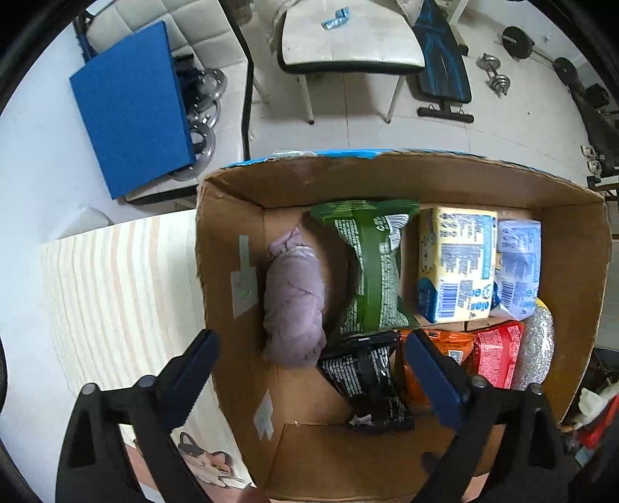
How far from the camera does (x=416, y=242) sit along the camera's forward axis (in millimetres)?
196

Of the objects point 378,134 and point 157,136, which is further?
point 378,134

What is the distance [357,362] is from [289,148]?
898 mm

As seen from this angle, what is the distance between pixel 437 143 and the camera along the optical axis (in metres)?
0.823

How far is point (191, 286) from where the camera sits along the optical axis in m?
0.231

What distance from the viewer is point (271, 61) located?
838mm

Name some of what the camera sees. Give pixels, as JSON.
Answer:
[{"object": "seemingly packed cardboard box", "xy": [573, 271]}]

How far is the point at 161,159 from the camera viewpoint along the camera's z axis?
0.451m

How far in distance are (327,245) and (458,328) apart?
0.525ft

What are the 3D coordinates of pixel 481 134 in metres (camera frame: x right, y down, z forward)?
(0.810, -0.621, 0.790)

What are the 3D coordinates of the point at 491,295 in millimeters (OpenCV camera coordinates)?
(152, 26, 158)

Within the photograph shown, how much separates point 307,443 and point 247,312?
15.8 cm

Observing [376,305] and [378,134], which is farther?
[378,134]

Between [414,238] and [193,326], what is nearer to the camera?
[414,238]

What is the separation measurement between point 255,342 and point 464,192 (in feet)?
0.634

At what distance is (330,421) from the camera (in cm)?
22.2

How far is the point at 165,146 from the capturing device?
0.438 metres

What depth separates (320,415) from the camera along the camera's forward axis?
222mm
